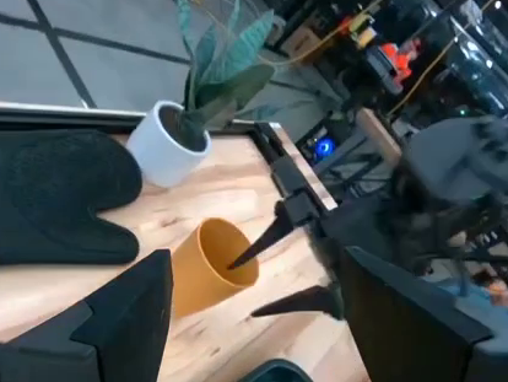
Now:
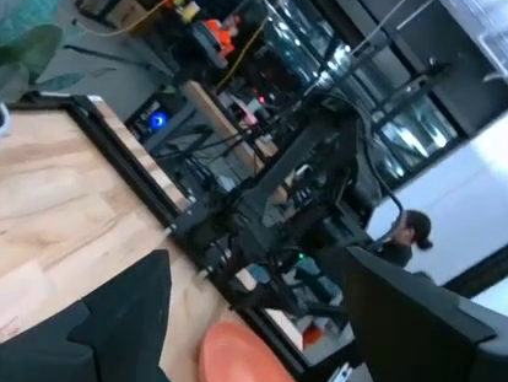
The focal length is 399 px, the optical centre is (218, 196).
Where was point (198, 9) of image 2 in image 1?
[374, 34]
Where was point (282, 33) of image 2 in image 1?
[471, 55]
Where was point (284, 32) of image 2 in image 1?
[473, 53]
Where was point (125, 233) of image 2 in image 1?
[295, 258]
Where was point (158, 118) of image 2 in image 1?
[325, 145]
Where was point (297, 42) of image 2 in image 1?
[489, 63]
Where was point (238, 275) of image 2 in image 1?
hidden
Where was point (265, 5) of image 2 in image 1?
[452, 25]
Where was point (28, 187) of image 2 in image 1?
[217, 204]
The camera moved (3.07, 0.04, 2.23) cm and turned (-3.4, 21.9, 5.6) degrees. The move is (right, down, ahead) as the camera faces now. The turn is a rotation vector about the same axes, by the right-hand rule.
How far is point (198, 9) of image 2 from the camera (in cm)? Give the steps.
Match in image 1: (374, 34)
Lens distortion: small
With the camera's turn undone = (374, 34) rotated by (3.4, -21.9, -5.6) degrees = (200, 10)
Parallax in x = 200 − 198 = 2 px, too small to triangulate
Depth by eye ≈ 426.0 cm
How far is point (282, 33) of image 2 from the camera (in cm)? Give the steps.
Match in image 1: (471, 55)
Lens distortion: small
With the camera's turn undone = (471, 55) rotated by (3.4, -21.9, -5.6) degrees = (282, 35)
Parallax in y = 35 − 33 = 2 px, too small to triangulate
Depth by eye ≈ 445.3 cm
